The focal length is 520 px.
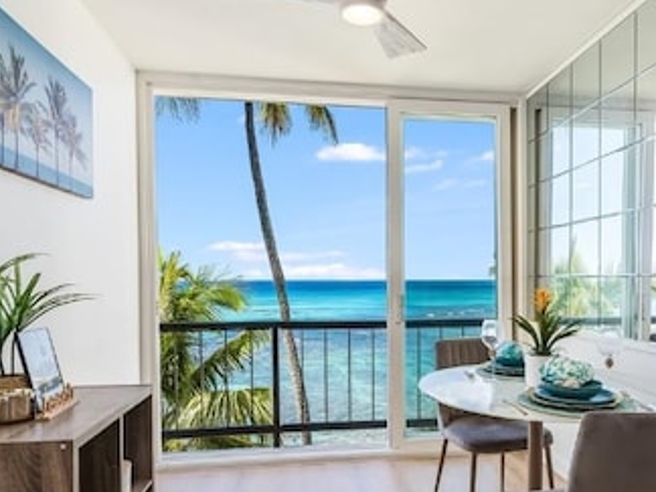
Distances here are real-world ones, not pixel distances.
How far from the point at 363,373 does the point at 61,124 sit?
3.98 meters

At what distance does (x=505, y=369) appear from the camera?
2.18m

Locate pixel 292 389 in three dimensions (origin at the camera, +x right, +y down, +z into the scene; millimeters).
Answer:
(-353, 1642, 5985)

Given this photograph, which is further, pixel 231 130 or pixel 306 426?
pixel 231 130

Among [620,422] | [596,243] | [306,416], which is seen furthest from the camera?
[306,416]

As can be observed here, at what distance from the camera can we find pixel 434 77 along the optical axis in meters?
3.33

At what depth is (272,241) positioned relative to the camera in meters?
6.16

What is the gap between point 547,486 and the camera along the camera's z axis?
2669mm

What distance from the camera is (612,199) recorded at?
254cm

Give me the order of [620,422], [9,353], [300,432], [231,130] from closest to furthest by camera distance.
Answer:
[620,422], [9,353], [300,432], [231,130]

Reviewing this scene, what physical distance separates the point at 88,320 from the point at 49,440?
3.88ft

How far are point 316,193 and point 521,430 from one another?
26.1 ft

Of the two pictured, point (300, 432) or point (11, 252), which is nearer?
point (11, 252)

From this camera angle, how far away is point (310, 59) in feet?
10.2

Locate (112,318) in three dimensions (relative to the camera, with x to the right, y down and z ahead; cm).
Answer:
(-109, 39, 289)

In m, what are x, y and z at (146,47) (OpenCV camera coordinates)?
(-0.95, -1.07, 3.08)

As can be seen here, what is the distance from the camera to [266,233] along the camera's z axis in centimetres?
605

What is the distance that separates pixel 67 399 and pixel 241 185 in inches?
283

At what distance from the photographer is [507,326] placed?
3.46 metres

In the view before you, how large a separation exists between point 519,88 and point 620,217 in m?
1.39

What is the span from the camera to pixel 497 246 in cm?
358

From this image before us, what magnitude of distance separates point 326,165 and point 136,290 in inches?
276

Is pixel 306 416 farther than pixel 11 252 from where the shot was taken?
Yes
